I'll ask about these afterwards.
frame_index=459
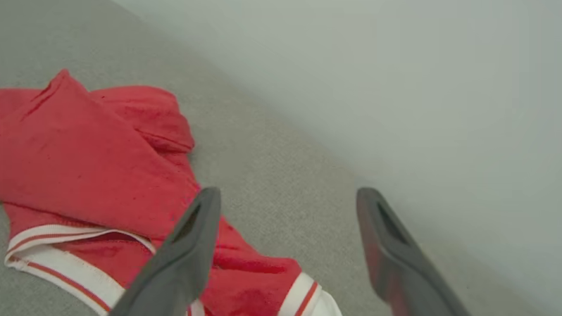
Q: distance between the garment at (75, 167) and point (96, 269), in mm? 83 millimetres.
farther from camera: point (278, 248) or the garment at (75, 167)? Point (278, 248).
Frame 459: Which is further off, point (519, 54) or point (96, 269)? Point (519, 54).
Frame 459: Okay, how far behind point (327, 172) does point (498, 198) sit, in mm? 68 millimetres.
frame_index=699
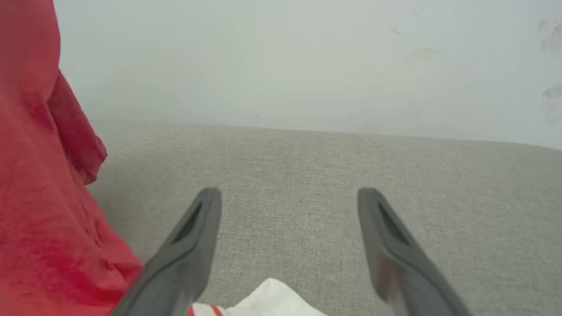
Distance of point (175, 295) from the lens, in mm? 75 millimetres.
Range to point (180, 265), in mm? 80 millimetres.
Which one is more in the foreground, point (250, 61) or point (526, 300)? Point (526, 300).
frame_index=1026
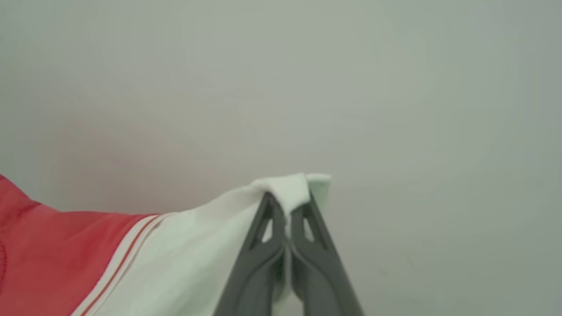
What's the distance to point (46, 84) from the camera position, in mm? 400 millimetres.
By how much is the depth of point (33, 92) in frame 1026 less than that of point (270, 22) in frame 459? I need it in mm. 219 millimetres.
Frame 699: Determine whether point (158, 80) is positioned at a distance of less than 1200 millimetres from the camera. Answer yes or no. Yes.
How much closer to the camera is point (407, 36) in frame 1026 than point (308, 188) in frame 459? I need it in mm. 99 millimetres.
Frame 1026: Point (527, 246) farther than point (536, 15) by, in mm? 66 millimetres.
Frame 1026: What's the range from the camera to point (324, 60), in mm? 317 millimetres.
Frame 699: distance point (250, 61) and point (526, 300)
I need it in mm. 497 millimetres.
